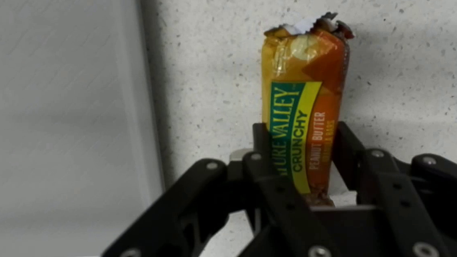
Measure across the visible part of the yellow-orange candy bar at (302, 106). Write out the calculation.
Actual span ≈ 3.8 cm
Edge pixels: (262, 101), (339, 111)
Apparent span = √((339 − 262)² + (111 − 101)²) = 78 px
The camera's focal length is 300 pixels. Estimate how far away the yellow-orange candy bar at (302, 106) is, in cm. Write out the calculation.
Depth = focal length × actual span ÷ apparent span = 300 × 3.8 ÷ 78 = 14.6 cm
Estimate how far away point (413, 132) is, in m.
0.21
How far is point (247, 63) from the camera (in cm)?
18.1
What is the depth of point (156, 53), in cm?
17.5
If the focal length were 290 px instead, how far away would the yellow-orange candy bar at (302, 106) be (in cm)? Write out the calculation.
Depth = focal length × actual span ÷ apparent span = 290 × 3.8 ÷ 78 = 14.1 cm
